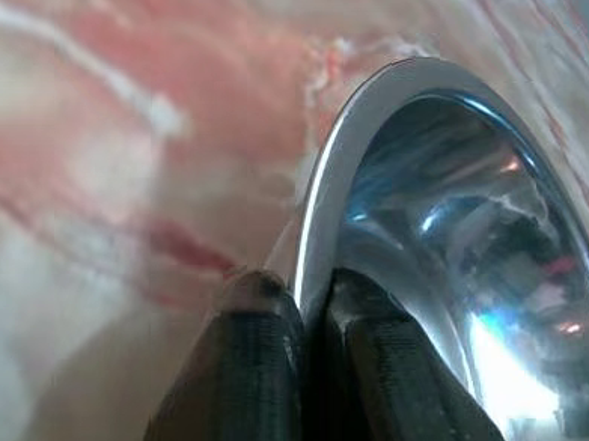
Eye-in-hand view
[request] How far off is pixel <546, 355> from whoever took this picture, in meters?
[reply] 0.206
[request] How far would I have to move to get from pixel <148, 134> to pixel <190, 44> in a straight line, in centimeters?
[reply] 5.5
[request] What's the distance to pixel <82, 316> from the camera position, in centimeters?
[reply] 14.3
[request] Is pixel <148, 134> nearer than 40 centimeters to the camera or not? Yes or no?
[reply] Yes
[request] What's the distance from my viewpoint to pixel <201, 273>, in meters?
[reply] 0.173
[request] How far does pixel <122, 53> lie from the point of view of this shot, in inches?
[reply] 8.0
